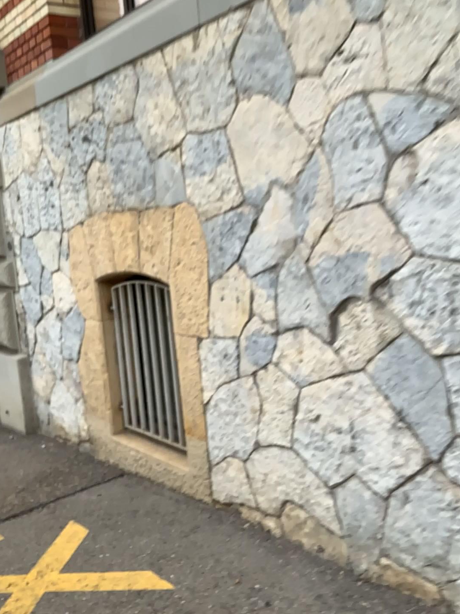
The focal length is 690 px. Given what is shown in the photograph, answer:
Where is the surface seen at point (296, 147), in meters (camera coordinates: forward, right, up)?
(2.62, 0.25, 0.61)

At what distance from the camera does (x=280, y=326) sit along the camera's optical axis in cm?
289

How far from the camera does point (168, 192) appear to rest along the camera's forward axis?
3.43 m

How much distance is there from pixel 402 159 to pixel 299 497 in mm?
1493

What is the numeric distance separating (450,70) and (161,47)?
1655mm

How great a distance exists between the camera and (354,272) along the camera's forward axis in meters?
2.52

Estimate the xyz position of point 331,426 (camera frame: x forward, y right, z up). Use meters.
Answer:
(2.74, 0.40, -0.47)

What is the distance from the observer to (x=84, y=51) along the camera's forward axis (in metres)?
3.80

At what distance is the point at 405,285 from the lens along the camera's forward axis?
2347mm

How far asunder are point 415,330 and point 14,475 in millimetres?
2966

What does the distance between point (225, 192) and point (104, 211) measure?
48.6 inches

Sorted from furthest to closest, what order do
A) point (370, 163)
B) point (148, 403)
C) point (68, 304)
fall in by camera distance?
point (68, 304) > point (148, 403) > point (370, 163)

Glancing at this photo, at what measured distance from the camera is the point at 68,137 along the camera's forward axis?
13.9ft

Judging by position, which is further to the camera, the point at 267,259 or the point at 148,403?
the point at 148,403

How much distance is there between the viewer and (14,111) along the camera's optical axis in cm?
469

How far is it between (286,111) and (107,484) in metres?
2.46

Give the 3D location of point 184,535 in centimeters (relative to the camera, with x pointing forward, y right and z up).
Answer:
(321, -21, -105)

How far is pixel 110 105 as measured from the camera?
376 centimetres

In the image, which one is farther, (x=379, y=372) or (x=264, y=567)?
(x=264, y=567)

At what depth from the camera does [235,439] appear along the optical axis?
3.30 metres

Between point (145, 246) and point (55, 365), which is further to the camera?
point (55, 365)

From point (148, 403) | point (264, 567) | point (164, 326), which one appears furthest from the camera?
point (148, 403)

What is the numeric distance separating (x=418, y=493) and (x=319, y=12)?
5.69 feet
